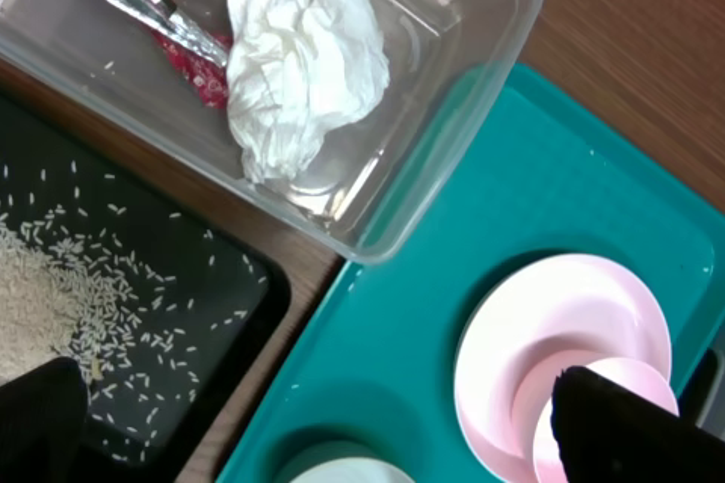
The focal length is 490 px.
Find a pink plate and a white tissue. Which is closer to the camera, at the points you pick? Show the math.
Pink plate: pixel (573, 302), depth ≈ 38.5 cm
White tissue: pixel (308, 76), depth ≈ 29.6 cm
Compare the depths: 29.6 < 38.5
Closer to the camera: white tissue
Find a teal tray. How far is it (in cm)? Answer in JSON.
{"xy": [553, 190], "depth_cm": 38.5}
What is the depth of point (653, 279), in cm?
40.6
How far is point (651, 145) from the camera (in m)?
0.40
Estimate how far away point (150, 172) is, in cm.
32.7
